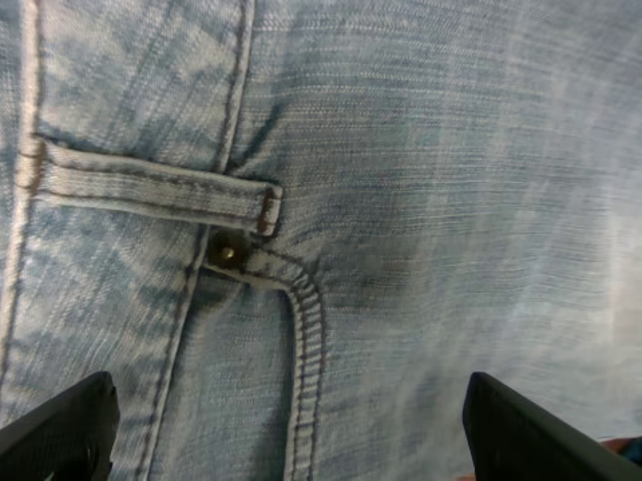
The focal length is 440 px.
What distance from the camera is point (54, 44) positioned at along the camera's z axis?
3.27 inches

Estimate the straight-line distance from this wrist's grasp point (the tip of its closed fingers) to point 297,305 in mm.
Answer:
44

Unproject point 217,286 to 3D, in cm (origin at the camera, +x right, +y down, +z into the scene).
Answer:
(-2.9, 1.3, 12.0)

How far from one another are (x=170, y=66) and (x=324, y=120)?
0.137 feet

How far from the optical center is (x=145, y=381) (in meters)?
0.120

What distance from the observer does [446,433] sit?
0.198 metres

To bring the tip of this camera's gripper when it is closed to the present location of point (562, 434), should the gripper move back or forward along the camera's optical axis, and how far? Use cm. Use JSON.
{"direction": "back", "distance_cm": 2.7}

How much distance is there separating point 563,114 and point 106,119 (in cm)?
14.8

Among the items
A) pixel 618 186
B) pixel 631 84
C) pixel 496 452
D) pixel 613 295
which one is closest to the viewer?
pixel 496 452

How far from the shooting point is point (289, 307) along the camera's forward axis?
137mm

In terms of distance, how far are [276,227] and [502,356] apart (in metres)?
0.134

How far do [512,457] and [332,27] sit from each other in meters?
0.101

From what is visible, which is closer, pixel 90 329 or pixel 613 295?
pixel 90 329

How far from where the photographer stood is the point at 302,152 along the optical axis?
11.8 centimetres

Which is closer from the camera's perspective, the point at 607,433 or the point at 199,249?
the point at 199,249

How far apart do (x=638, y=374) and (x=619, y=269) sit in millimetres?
95

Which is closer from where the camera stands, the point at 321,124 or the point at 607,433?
the point at 321,124

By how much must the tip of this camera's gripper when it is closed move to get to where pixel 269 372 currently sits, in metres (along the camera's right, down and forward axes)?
(-0.011, 0.010, 0.051)

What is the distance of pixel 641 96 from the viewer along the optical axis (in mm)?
172

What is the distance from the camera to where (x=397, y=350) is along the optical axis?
0.167 meters

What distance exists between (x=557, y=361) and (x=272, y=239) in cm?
17.6

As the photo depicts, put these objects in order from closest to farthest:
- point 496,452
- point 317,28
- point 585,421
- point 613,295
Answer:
point 496,452
point 317,28
point 613,295
point 585,421

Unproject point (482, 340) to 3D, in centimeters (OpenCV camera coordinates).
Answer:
(6.8, 4.2, 18.8)

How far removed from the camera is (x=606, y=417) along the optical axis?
27.0 cm

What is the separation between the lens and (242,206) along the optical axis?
0.113m

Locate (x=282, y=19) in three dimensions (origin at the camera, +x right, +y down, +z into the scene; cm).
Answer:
(-0.9, -5.2, 10.2)

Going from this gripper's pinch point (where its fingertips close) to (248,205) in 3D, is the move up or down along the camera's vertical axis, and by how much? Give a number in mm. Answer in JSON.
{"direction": "up", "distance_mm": 43}
